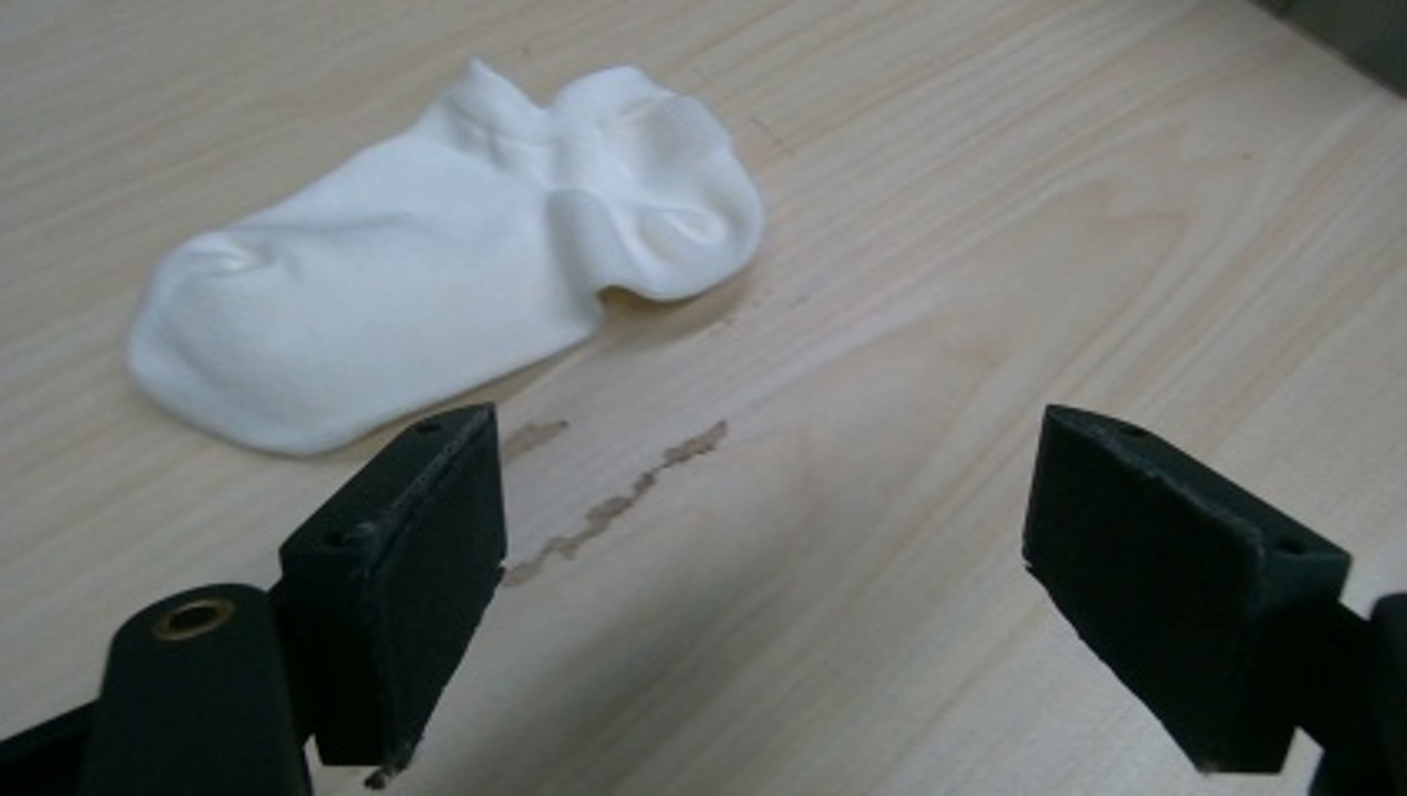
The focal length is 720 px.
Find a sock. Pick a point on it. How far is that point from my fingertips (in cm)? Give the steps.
Where the fingertips would meet: pixel (768, 439), depth ≈ 11.2 cm
Sock: pixel (449, 250), depth ≈ 16.7 cm
Ahead = object depth − fingertip depth = 16.7 − 11.2 = 5.5 cm
Right of the fingertips ≈ -6.9 cm
Down from the fingertips ≈ -4.1 cm
Total distance = √(ahead² + right² + down²) = √(5.5² + (-6.9)² + (-4.1)²) = 9.7 cm
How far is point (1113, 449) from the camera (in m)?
0.081
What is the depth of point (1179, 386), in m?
0.178
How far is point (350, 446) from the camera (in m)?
0.157
